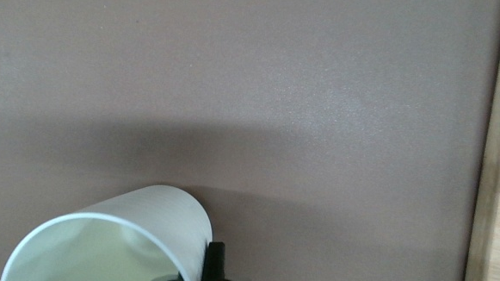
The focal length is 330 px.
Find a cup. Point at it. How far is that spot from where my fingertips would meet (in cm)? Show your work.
Where the fingertips would meet: pixel (204, 259), depth: about 16.4 cm
Cup: pixel (122, 243), depth: about 19.3 cm
Ahead = object depth - fingertip depth = 19.3 - 16.4 = 2.9 cm
Right of the fingertips: about -5.0 cm
Down from the fingertips: about 0.2 cm
Distance = sqrt(ahead^2 + right^2 + down^2) = sqrt(2.9^2 + (-5.0)^2 + 0.2^2) = 5.8 cm
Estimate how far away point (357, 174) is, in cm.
19.4
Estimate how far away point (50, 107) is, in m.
0.206
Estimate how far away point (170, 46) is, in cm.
19.9
